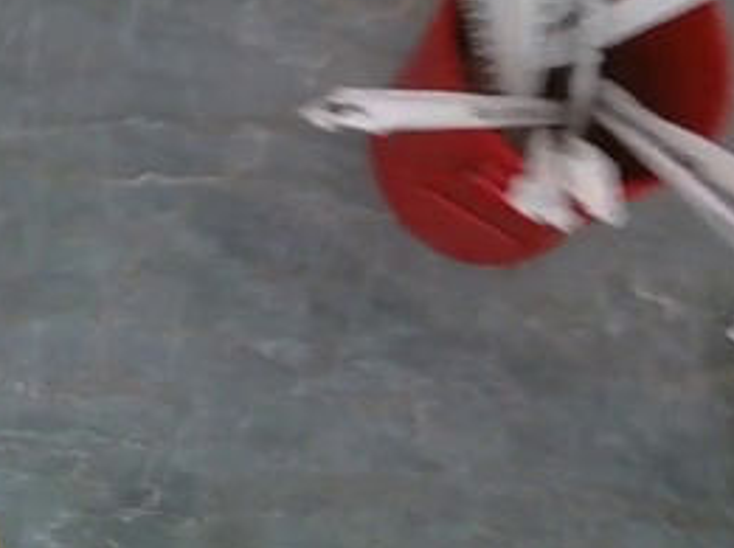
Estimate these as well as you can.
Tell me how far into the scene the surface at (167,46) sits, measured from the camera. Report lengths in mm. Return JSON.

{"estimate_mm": 422}

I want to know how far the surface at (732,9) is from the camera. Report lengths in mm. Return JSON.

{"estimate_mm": 473}

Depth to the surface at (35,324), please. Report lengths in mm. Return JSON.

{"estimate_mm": 392}

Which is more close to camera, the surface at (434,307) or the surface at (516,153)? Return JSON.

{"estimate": "surface at (516,153)"}

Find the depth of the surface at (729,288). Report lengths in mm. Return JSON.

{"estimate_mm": 447}

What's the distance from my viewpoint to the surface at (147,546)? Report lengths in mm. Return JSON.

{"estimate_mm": 386}

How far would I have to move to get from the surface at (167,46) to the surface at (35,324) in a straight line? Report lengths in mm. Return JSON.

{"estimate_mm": 116}

